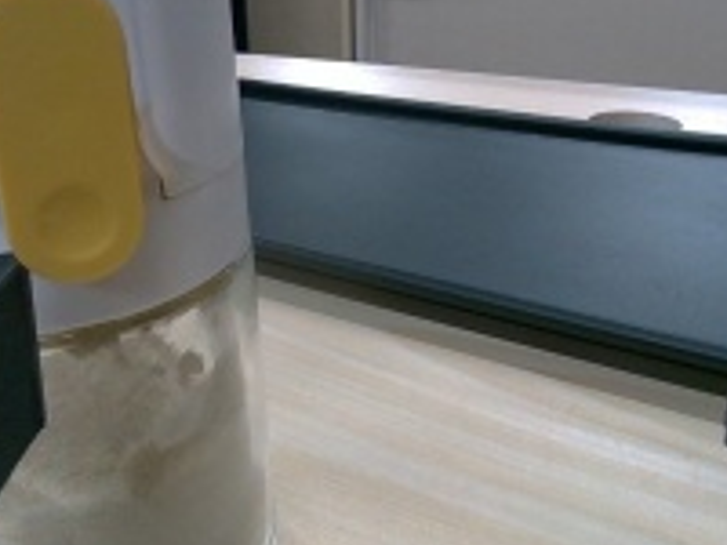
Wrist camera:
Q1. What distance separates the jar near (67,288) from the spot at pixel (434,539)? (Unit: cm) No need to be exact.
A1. 11 cm

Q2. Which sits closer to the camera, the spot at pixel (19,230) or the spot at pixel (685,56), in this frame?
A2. The spot at pixel (19,230)

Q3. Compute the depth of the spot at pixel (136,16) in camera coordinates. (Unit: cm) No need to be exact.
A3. 11 cm

